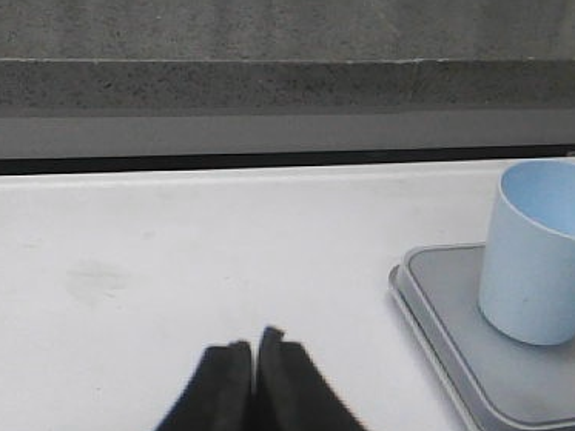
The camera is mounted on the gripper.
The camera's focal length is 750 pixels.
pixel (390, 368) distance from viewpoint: 44.9 centimeters
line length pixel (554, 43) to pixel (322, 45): 20.2 centimeters
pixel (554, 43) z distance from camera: 64.7 centimeters
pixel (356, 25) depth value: 63.7 centimeters
